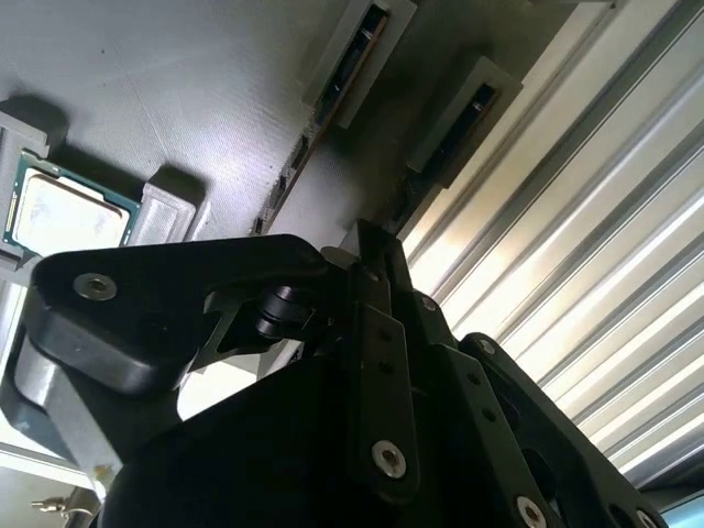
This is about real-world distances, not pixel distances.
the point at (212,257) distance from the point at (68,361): 3 cm
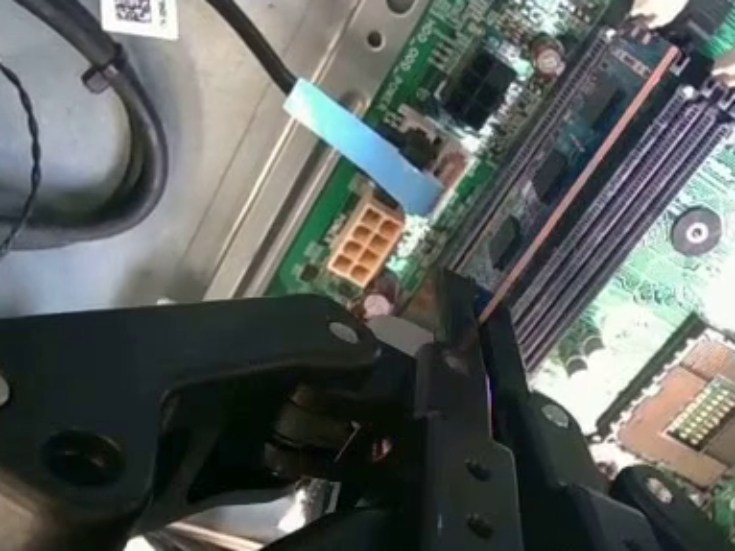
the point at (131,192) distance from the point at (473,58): 9 cm
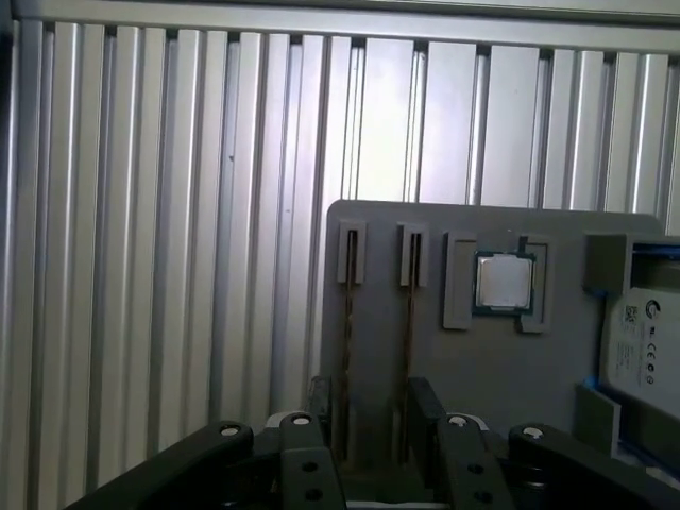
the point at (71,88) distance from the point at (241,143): 12 cm
